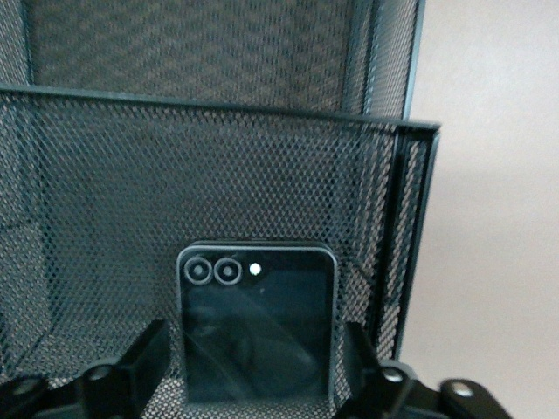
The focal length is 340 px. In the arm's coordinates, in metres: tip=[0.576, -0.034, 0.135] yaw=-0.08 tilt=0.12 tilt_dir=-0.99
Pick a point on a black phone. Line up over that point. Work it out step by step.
Black phone: at (257, 305)
Going straight down, the gripper lands at: (259, 333)
Error right in the picture: about 0.000 m
Error up in the picture: about 0.018 m
Picture right, in the arm's axes = (cos(yaw), sin(yaw)) = (cos(-0.08), sin(-0.08)) = (0.997, -0.080)
Picture up, in the arm's axes = (-sin(yaw), cos(yaw)) = (0.080, 0.997)
Move = error right * picture right + error up * picture up = 0.000 * (0.997, -0.080) + 0.018 * (0.080, 0.997) = (0.001, 0.018) m
New position = tip + move = (0.576, -0.034) + (0.001, 0.018) = (0.577, -0.016) m
Distance to move = sqrt(0.001^2 + 0.018^2) = 0.018 m
Lined up already (within 0.02 m)? 0.018 < 0.02, so yes
